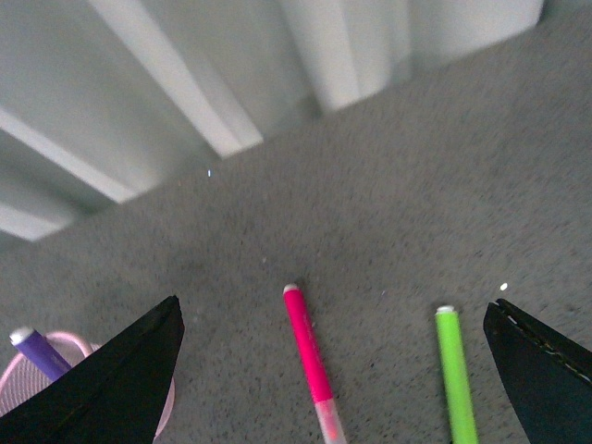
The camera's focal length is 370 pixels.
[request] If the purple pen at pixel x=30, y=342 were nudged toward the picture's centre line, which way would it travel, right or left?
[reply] right
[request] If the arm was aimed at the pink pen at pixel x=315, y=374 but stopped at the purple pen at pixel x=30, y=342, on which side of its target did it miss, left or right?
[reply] left
